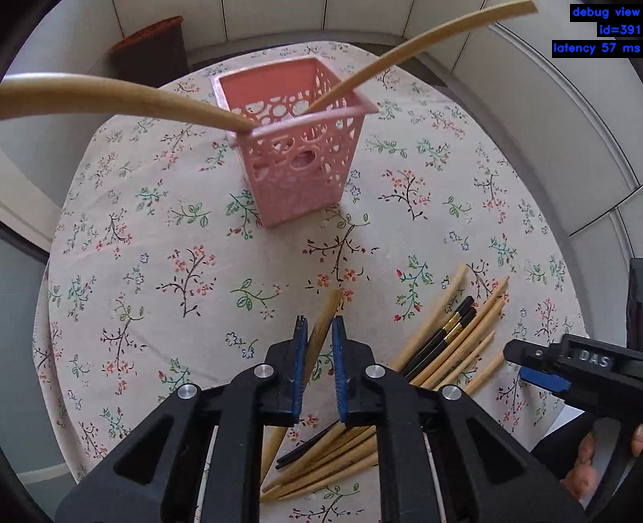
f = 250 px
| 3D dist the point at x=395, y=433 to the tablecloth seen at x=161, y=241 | 21 cm |
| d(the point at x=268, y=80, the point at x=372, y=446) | 27 cm |
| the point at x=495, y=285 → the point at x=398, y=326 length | 11 cm |
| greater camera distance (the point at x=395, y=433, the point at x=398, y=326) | The point at x=398, y=326 |
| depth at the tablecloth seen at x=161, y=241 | 18 cm |
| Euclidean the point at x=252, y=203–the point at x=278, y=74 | 11 cm |
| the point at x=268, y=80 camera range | 13 cm |
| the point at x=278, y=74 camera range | 13 cm |
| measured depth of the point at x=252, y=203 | 20 cm |
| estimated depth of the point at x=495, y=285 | 19 cm |
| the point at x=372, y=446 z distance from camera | 14 cm |
